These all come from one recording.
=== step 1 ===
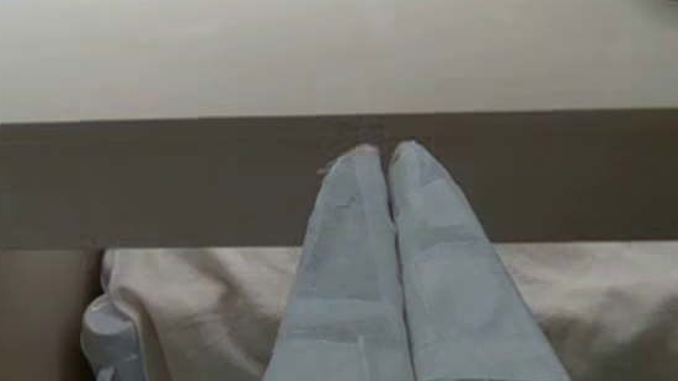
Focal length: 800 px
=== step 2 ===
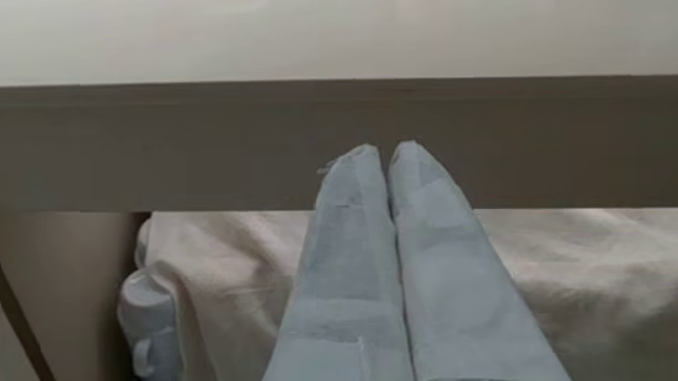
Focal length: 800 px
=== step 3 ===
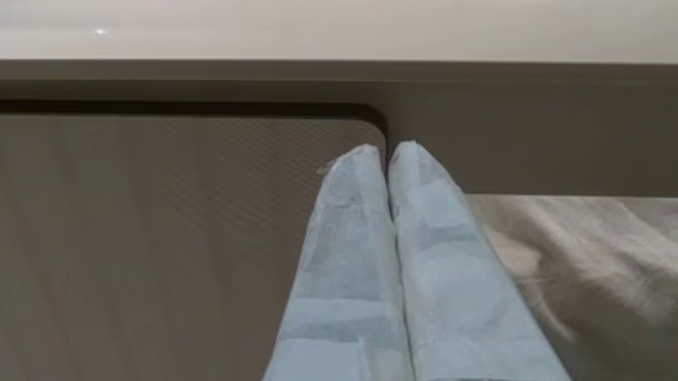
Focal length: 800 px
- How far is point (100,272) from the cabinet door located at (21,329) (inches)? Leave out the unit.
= 4.2
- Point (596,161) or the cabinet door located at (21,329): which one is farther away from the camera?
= cabinet door located at (21,329)
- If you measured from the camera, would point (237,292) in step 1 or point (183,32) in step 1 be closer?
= point (183,32) in step 1
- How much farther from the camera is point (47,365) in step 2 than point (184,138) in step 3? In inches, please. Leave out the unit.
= 6.0
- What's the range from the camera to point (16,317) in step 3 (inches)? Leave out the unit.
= 24.0
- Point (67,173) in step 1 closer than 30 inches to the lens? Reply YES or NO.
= YES
